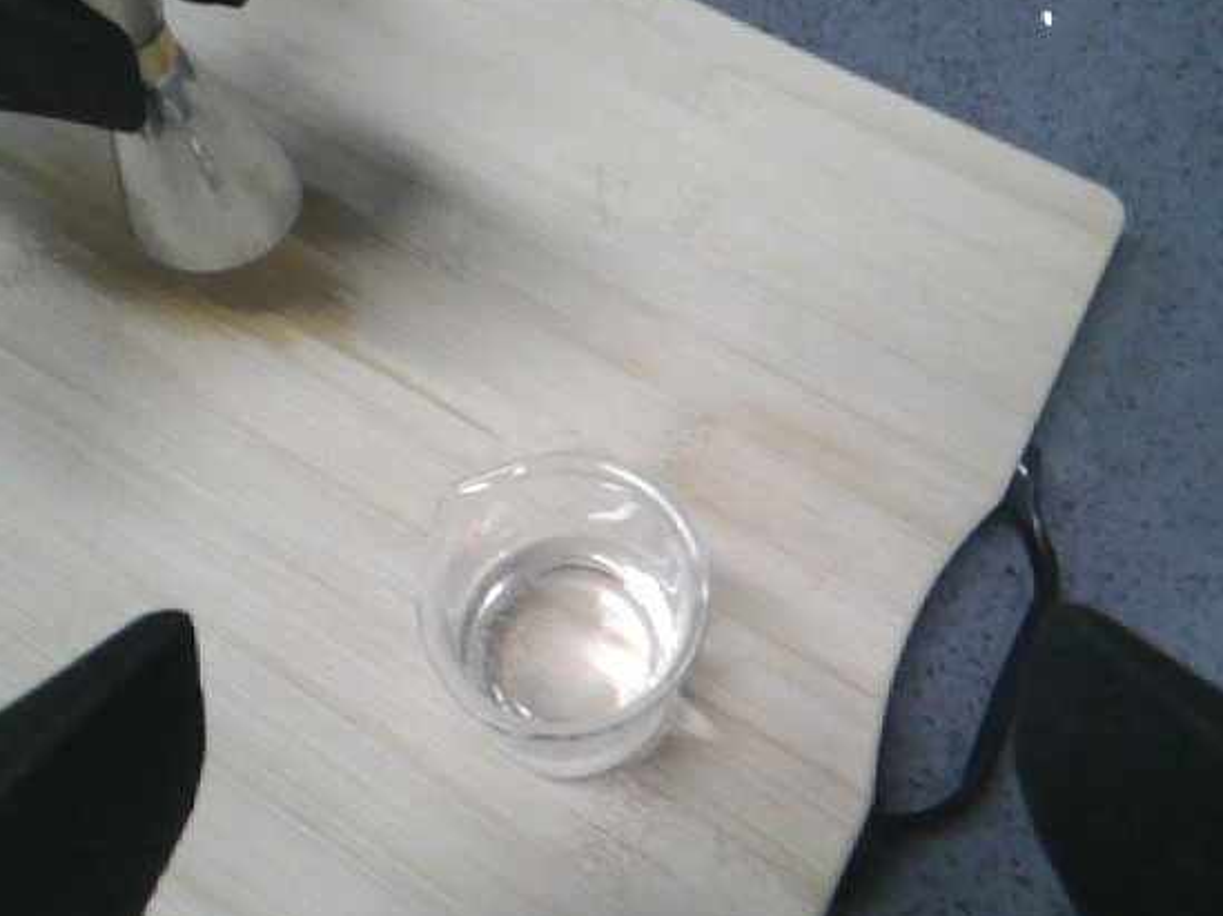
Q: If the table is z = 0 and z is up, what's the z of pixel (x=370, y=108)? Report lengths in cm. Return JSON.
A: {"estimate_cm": 0.0}
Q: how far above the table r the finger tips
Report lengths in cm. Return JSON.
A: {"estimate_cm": 11.6}
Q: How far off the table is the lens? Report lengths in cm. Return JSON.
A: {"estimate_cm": 23.5}
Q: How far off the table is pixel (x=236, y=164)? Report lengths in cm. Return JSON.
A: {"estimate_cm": 4.1}
